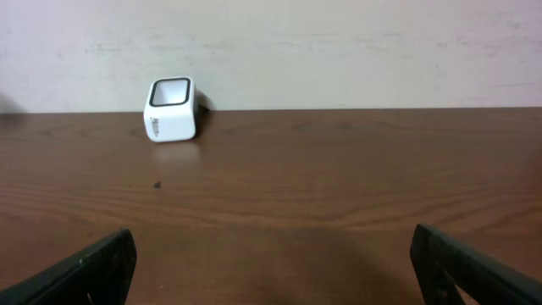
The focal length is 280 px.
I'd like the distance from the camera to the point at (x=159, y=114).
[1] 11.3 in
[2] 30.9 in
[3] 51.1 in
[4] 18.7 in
[4] 18.7 in
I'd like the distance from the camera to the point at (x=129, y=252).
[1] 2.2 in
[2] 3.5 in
[2] 3.5 in
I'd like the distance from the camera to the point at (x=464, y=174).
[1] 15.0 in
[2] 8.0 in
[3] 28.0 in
[1] 15.0 in
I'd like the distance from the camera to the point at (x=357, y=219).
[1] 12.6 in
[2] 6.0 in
[1] 12.6 in
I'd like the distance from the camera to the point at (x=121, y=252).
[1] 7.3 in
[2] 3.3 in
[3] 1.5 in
[2] 3.3 in
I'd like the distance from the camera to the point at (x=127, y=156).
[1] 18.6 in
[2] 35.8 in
[1] 18.6 in
